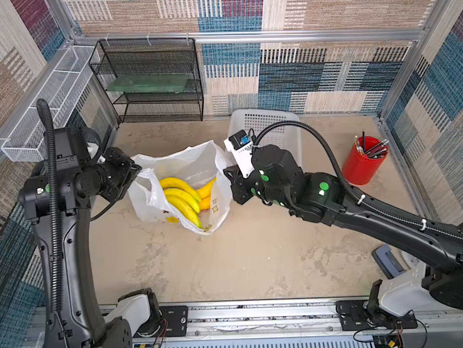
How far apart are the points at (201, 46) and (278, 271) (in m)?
0.79
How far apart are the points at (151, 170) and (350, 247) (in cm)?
64.9
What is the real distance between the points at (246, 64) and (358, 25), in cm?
41.0
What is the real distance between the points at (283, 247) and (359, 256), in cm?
23.0
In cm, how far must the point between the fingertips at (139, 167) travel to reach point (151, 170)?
2.9
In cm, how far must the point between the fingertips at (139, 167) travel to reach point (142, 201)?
8.8
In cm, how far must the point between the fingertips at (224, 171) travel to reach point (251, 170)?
10.2
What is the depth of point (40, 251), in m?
0.38
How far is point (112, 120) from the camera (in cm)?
122.7
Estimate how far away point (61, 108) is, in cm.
72.9
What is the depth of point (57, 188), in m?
0.40
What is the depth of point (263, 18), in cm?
93.4
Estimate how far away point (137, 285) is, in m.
0.81
